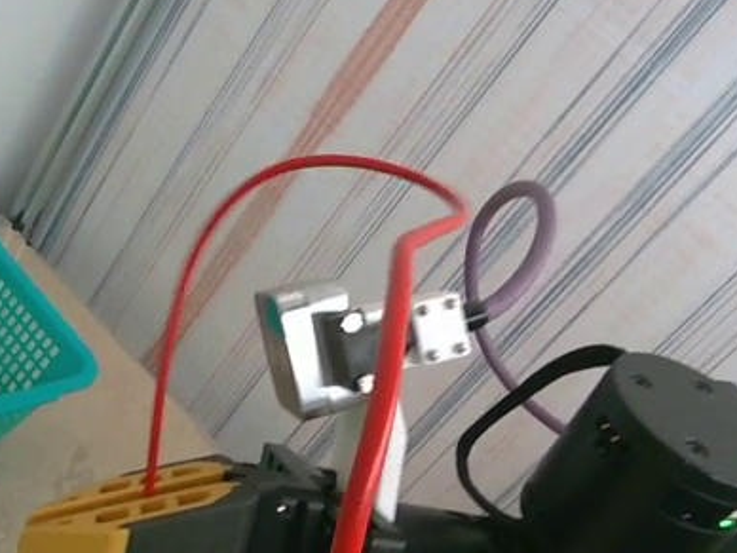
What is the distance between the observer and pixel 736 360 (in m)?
0.685

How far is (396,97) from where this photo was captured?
0.773 meters

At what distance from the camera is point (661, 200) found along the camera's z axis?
0.696 m

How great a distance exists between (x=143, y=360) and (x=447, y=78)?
49.7cm

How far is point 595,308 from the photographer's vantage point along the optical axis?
72.4cm

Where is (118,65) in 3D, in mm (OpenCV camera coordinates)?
(-294, -247, 875)

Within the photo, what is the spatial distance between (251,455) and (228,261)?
0.234m

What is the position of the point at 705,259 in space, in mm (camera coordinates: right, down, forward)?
(304, -14, 687)

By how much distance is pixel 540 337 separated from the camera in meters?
0.744

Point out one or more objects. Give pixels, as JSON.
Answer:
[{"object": "thin red cable", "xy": [371, 417]}]

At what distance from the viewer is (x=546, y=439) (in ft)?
2.455

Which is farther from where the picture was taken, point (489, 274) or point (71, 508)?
point (489, 274)

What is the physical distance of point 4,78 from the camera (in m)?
0.849

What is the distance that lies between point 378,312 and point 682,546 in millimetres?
110

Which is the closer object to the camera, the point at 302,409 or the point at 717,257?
the point at 302,409

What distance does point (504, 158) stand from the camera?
74.1 cm

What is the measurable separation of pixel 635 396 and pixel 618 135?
0.535 m
